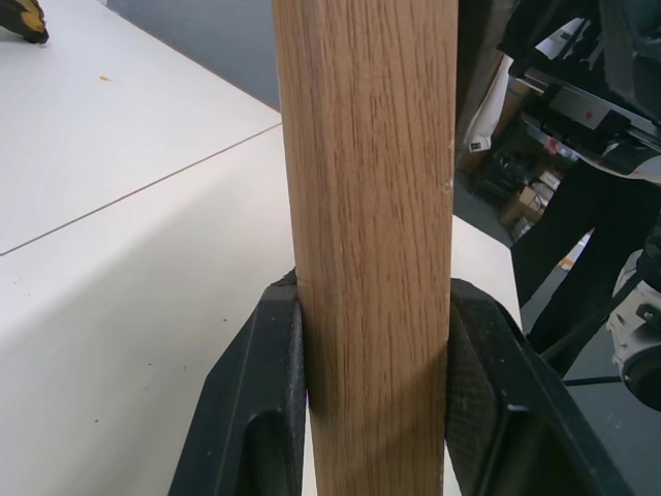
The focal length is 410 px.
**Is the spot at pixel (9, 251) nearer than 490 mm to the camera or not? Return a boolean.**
true

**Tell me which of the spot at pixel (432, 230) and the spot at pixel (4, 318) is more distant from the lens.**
the spot at pixel (4, 318)

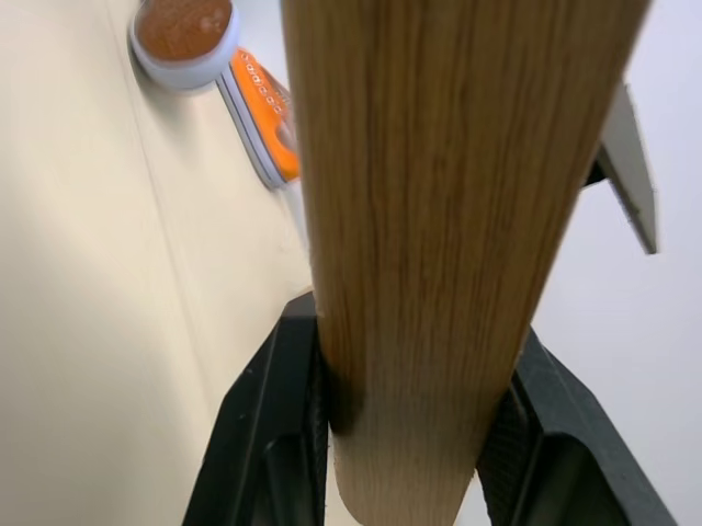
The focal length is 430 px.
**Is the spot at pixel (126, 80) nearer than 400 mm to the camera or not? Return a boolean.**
true

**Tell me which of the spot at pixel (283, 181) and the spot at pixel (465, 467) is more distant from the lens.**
the spot at pixel (283, 181)

